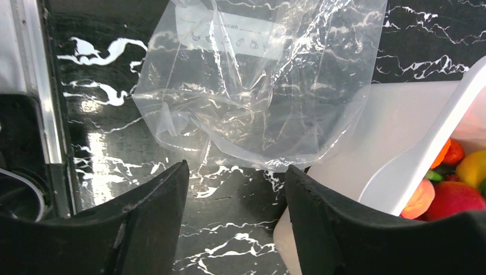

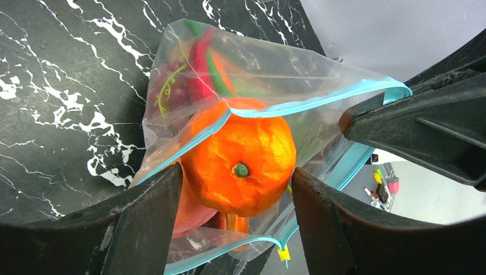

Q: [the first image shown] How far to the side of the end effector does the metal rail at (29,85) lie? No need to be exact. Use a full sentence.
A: The side-to-side move that centers the gripper on the metal rail at (29,85) is 19 centimeters to the left.
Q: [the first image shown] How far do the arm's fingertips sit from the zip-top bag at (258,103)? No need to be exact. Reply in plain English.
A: Distance from the fingertips to the zip-top bag at (258,103): 16 centimeters.
